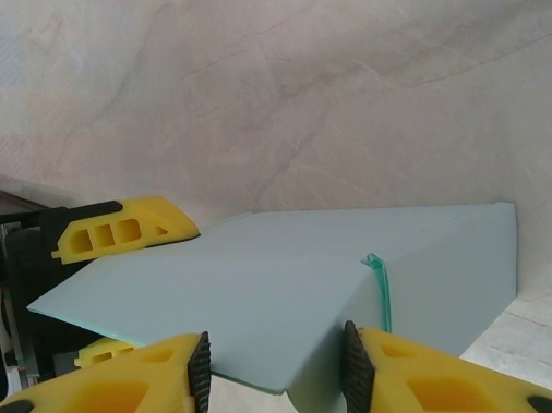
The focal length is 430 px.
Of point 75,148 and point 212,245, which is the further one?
point 75,148

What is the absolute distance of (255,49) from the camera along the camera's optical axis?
0.259 metres

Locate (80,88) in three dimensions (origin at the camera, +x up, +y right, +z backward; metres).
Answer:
(0.123, -0.204, -0.437)

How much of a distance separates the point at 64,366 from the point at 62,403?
0.537ft

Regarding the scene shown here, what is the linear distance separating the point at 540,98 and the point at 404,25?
0.221 ft

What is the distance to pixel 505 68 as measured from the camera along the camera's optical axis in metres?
0.168

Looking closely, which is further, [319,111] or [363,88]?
[319,111]

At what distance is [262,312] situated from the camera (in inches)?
4.42

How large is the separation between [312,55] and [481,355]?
6.65 inches

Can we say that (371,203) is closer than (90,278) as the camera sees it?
No

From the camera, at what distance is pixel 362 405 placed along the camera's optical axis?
0.075m

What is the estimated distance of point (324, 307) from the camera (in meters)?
0.105

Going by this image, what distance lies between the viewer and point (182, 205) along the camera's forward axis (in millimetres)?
335

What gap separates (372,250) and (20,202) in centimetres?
60.0

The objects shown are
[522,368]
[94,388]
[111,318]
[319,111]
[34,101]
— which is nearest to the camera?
[94,388]

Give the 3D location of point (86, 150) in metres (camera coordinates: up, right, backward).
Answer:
(0.059, -0.199, -0.445)

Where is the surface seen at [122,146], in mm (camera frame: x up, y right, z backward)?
(55, -141, -389)

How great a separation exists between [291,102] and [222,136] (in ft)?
0.218

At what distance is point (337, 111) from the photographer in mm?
224

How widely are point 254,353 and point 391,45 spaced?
16.0 cm

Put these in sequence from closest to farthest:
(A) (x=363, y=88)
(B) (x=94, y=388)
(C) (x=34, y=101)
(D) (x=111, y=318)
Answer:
(B) (x=94, y=388) < (D) (x=111, y=318) < (A) (x=363, y=88) < (C) (x=34, y=101)

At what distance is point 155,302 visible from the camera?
0.138m

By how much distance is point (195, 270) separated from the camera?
154 mm
